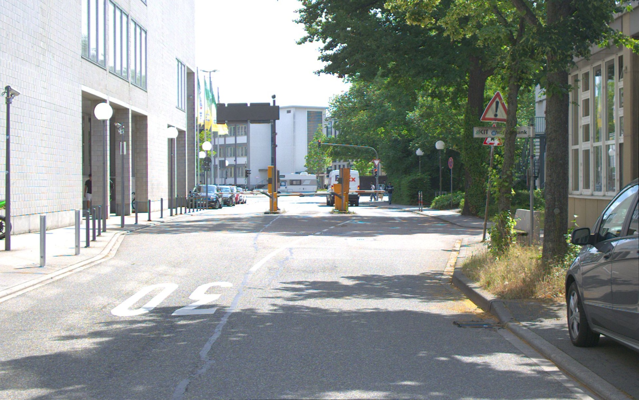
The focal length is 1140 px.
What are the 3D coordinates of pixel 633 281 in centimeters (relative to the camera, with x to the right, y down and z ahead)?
(237, 63, 855)

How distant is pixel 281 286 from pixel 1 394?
851cm

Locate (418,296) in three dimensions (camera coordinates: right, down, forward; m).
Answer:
(1.36, 1.34, 15.43)

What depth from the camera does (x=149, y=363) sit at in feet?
31.7

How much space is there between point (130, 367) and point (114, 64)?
37340 millimetres

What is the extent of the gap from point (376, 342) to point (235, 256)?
11.8 meters

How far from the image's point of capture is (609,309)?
30.9 feet

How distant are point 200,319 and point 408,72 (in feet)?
105

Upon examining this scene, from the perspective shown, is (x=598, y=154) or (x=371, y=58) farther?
(x=371, y=58)

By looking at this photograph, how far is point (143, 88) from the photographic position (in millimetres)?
52025

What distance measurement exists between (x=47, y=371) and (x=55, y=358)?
0.79m

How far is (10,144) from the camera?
30.3 meters

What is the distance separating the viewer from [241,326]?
1206 cm

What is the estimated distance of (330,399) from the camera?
8075mm

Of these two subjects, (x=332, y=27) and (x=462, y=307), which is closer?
(x=462, y=307)

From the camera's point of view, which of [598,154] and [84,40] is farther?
[84,40]

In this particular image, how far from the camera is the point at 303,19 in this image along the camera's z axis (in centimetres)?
5230

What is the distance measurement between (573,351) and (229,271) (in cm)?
968

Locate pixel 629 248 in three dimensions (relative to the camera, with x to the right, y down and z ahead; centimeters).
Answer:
(247, 41, 903)

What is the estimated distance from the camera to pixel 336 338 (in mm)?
11371

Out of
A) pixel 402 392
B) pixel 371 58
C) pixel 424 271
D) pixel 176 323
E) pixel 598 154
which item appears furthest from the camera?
pixel 371 58

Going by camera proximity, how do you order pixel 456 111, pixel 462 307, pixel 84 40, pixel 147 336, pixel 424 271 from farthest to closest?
pixel 456 111, pixel 84 40, pixel 424 271, pixel 462 307, pixel 147 336

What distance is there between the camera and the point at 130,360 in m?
9.81
